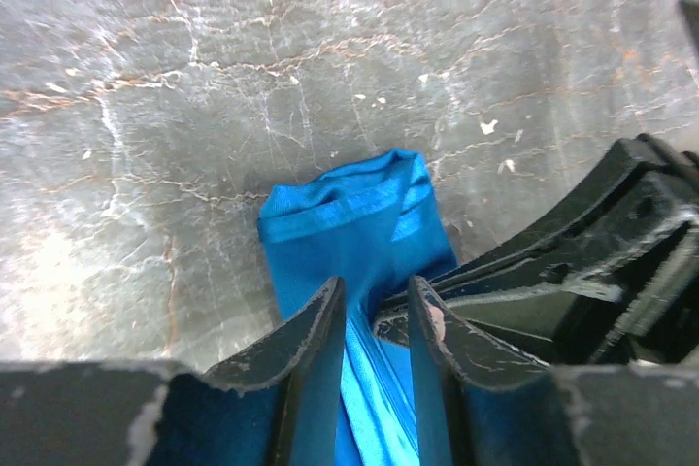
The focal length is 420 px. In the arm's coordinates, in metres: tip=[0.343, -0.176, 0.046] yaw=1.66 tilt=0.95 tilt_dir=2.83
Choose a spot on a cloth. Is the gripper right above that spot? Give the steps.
Cloth: pixel (351, 227)
Where the gripper would land: (355, 281)
Gap right in the picture ≈ -0.003 m
Gap up in the picture ≈ 0.021 m
Picture right, in the arm's axes = (cos(yaw), sin(yaw)) = (cos(1.66), sin(1.66)) = (-0.089, 0.996)
Picture up, in the arm's axes = (-sin(yaw), cos(yaw)) = (-0.996, -0.089)
Move = gap right × picture right + gap up × picture up = -0.003 × (-0.089, 0.996) + 0.021 × (-0.996, -0.089) = (-0.021, -0.005) m
New position = tip + move = (0.343, -0.176) + (-0.021, -0.005) = (0.322, -0.181) m
Distance to move = √((-0.021)² + (-0.005)²) = 0.022 m
Lined up (within 0.02 m)? 0.022 ≥ 0.02, so no
